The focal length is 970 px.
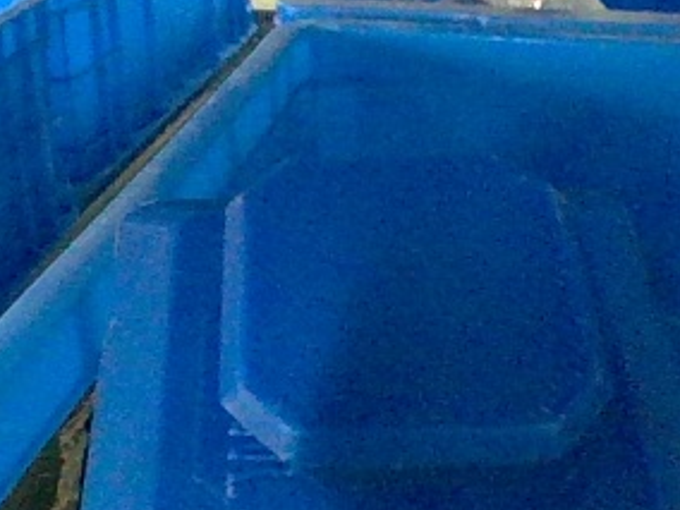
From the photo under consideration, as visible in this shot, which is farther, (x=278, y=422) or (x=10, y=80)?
(x=10, y=80)

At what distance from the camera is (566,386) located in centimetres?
6.7

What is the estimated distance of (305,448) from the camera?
64mm

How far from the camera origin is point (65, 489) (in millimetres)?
70

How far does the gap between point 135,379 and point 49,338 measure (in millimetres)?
212

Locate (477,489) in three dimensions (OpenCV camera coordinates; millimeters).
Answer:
(9, 15, 66)

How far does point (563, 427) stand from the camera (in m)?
0.066

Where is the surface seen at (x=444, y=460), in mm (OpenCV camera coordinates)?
(7, 14, 65)

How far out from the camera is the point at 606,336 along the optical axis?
72 mm

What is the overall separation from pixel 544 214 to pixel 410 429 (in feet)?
0.078

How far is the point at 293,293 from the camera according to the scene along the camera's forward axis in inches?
2.76

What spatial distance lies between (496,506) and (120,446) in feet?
0.085

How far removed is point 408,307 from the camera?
0.229ft

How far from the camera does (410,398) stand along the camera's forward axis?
0.066 m

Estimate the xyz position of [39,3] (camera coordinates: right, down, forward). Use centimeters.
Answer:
(-18.1, -15.1, 56.4)

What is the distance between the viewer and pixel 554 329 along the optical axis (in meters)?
0.070

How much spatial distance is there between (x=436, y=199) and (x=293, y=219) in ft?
0.038

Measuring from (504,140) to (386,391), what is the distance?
0.459m
